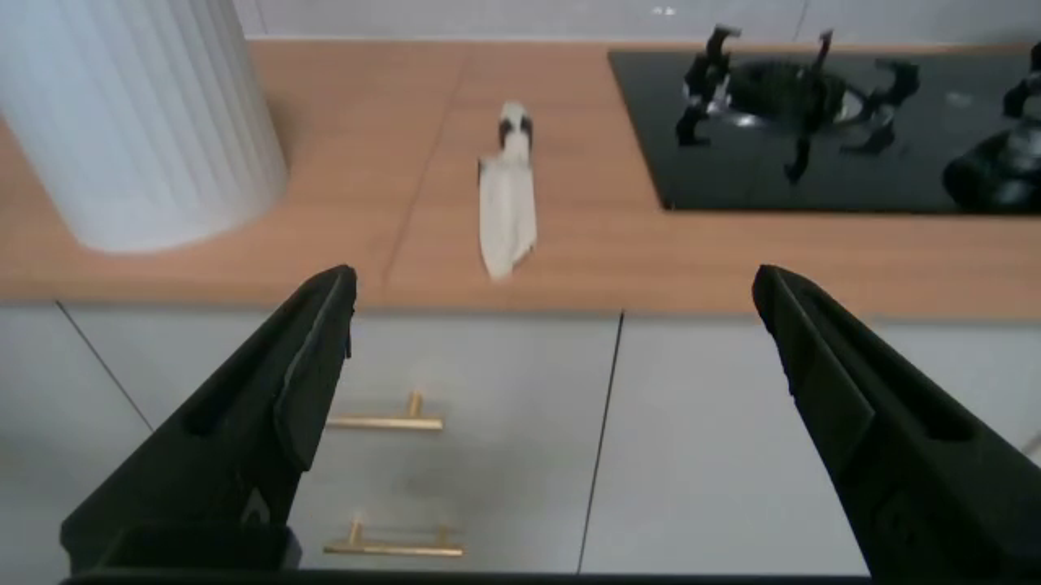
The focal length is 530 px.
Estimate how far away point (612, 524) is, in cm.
62.7
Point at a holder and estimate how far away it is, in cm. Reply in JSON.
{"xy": [140, 112], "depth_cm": 30.9}
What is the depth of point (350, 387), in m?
0.428
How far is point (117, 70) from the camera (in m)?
0.292
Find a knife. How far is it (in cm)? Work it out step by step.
Pixel: (508, 205)
Edge pixels: (479, 191), (534, 190)
Size in pixels = √((534 − 479)² + (191 − 190)²) = 55 px
True size ≈ 4.2 cm
Distance from the camera = focal length × true size ÷ size in pixels = 530 × 4.2 ÷ 55 = 40.5 cm
